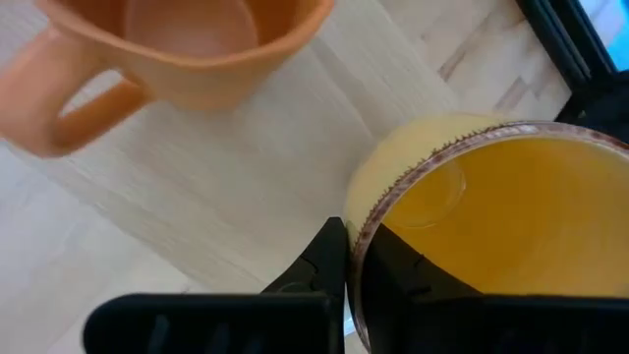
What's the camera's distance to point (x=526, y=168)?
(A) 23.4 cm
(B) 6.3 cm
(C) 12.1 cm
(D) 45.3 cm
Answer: (C)
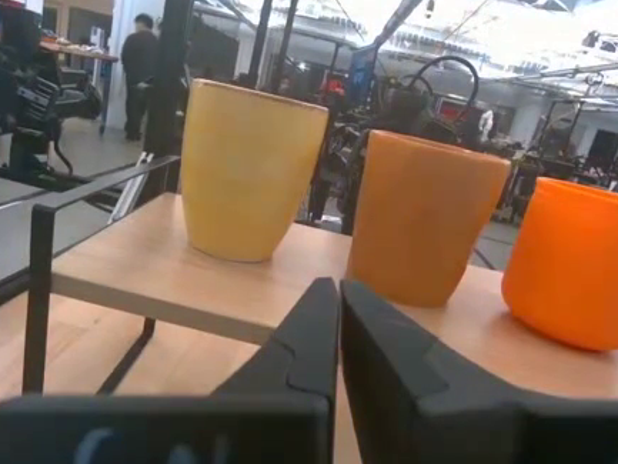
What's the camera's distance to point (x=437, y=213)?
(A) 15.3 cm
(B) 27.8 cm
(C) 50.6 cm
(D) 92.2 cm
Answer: (B)
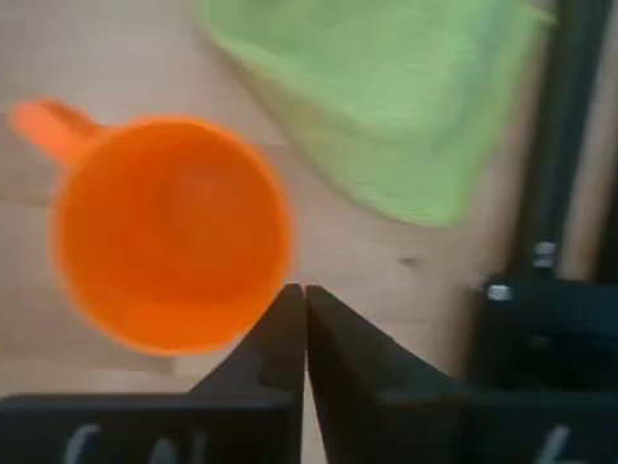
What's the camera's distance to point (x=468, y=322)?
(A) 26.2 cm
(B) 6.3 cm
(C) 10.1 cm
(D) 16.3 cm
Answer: (A)
